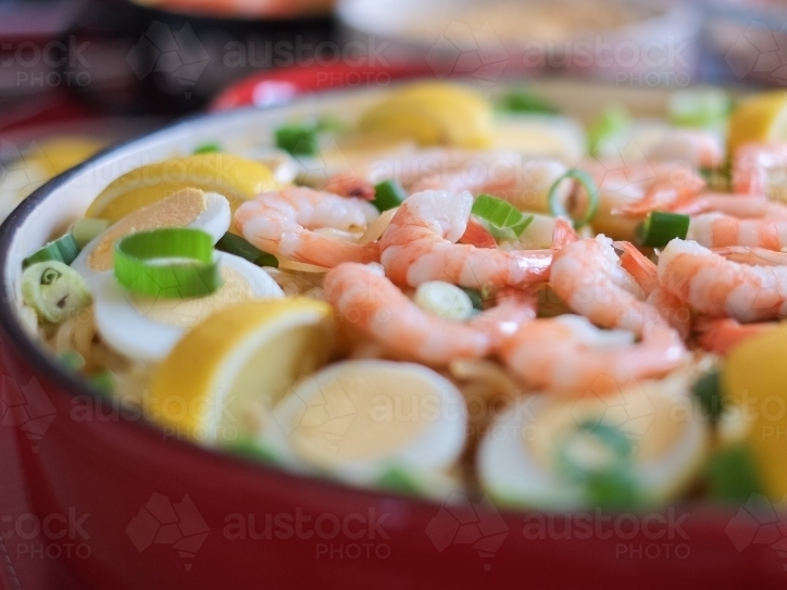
[request] I need to know: is the cooked prawn at 415,323 nearer the camera than the lemon wedge at 178,178 is? True or false?
[reply] True
[request] Which is farther from the spot the photo was taken from, the sliced boiled egg at 588,442 or the sliced spring onion at 167,263?
[reply] The sliced spring onion
[request] How far into the scene is pixel 155,313, counting from the camera?
[reply] About 14.9 inches
